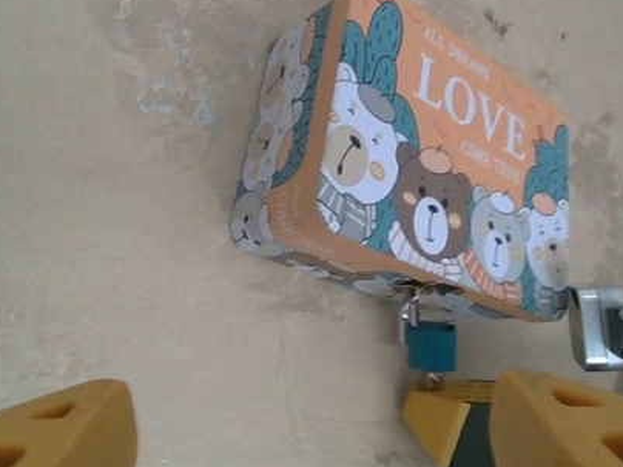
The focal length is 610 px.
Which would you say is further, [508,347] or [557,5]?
[557,5]

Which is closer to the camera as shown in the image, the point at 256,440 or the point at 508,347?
the point at 256,440

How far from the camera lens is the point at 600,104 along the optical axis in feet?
1.81

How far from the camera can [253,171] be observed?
291 millimetres

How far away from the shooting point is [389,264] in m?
0.27

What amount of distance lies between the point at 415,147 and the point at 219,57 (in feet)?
0.37

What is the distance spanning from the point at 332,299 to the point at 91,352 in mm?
129

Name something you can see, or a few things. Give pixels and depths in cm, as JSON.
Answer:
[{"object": "orange picture box", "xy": [464, 110], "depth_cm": 30.3}]

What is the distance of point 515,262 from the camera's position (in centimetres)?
30.9

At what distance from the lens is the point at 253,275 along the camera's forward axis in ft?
0.98

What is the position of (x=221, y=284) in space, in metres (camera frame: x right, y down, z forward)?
(-0.043, 0.024, 0.288)

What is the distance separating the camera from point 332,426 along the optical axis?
1.035 feet

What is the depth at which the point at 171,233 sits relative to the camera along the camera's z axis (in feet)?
0.91

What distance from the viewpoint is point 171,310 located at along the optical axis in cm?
27.2

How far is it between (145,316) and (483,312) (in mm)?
175

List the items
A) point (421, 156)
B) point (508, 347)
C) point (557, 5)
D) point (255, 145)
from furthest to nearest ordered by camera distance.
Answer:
point (557, 5), point (508, 347), point (255, 145), point (421, 156)

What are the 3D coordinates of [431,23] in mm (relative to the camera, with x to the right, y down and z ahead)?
(60, -106, 297)

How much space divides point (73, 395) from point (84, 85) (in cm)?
20.5
